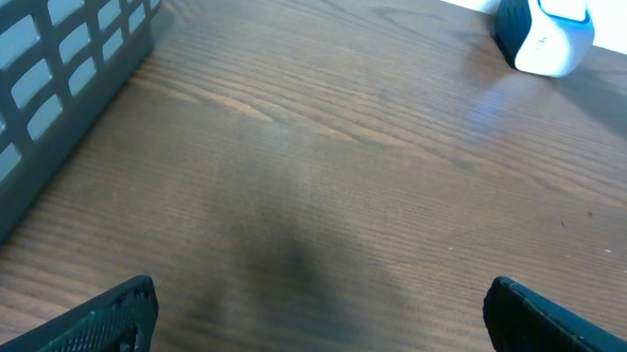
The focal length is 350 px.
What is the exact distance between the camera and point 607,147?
14.30 inches

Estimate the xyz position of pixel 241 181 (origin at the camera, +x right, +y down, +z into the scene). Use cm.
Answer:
(-5.0, 0.4, 24.2)

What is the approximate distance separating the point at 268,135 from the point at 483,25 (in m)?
0.395

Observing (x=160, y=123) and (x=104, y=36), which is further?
(x=160, y=123)

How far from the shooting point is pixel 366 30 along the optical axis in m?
0.408

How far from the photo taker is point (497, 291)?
8.9cm

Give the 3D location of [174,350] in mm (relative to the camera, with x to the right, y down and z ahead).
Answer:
(-70, 88, 173)

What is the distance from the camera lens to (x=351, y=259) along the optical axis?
0.734ft

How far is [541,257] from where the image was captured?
0.839 feet

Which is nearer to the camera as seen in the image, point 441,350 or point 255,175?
point 441,350

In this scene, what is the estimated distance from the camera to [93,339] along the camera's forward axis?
7.1cm

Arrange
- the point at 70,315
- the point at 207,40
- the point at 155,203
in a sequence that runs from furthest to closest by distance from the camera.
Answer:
the point at 207,40 → the point at 155,203 → the point at 70,315

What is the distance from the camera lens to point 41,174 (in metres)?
0.199

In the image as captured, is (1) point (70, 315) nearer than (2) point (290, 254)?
Yes

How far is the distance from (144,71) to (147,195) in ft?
0.414

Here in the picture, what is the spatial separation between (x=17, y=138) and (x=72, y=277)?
7.6 centimetres

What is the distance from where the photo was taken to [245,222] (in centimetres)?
22.4

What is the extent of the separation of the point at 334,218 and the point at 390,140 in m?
0.101

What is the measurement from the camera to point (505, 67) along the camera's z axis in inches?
16.72

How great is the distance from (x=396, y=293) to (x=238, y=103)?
19.1 cm

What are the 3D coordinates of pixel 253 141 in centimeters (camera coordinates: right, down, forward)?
(-4.7, -2.7, 26.7)

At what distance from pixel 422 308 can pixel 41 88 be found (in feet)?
0.795

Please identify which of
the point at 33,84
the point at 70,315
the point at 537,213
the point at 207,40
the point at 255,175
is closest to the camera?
the point at 70,315
